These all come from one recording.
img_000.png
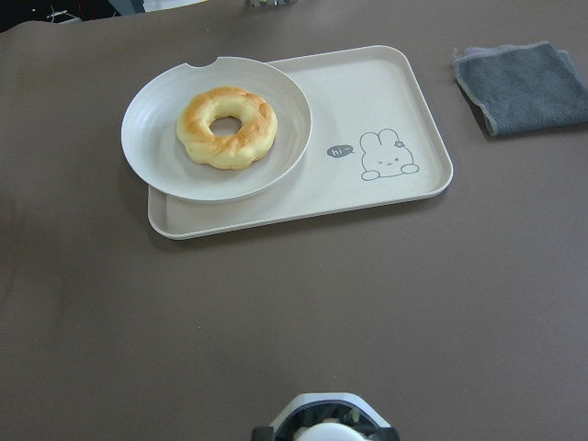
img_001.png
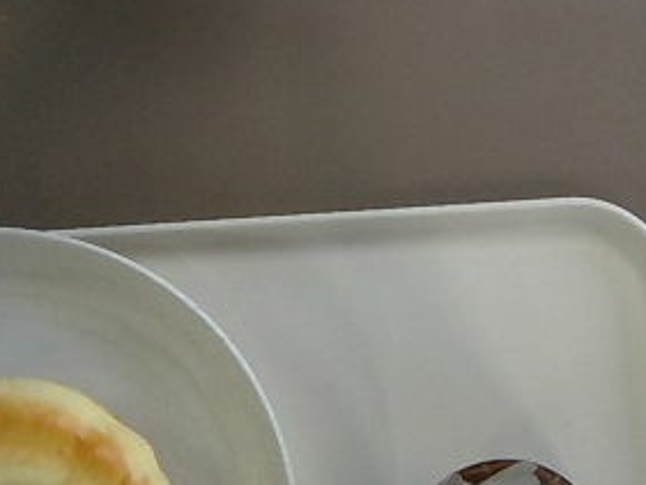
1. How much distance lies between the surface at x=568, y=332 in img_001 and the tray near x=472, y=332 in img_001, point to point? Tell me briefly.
Approximately 3.3cm.
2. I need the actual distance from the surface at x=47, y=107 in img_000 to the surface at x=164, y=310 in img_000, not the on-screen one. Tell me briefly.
Best guess: 32.0cm.
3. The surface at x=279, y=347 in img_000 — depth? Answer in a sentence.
I'd estimate 36.3cm.
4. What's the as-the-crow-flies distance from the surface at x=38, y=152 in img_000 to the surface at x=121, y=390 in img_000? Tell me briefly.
Best guess: 30.0cm.
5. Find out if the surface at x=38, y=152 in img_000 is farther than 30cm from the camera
yes
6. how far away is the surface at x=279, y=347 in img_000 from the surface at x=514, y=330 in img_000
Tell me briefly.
approx 19.7cm
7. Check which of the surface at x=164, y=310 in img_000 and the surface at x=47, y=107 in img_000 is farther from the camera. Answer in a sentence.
That would be the surface at x=47, y=107 in img_000.
